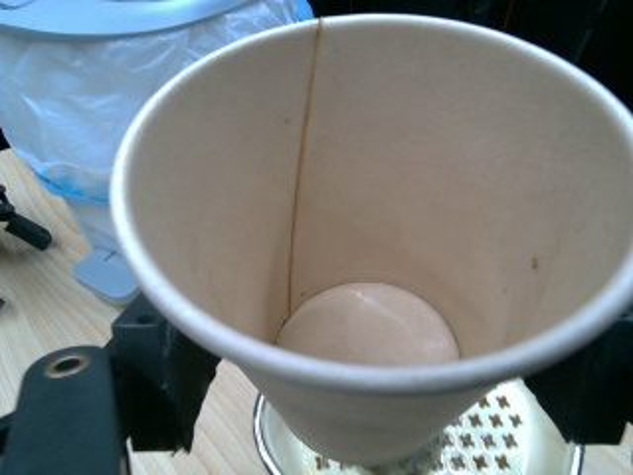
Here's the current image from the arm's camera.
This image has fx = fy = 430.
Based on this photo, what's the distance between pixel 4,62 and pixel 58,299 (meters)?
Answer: 0.23 metres
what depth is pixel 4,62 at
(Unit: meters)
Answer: 0.25 metres
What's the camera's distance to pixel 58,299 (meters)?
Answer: 0.40 metres
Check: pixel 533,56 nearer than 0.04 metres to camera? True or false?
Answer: false
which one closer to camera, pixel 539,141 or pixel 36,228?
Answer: pixel 539,141
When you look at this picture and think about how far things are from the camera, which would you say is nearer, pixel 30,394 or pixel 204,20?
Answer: pixel 30,394
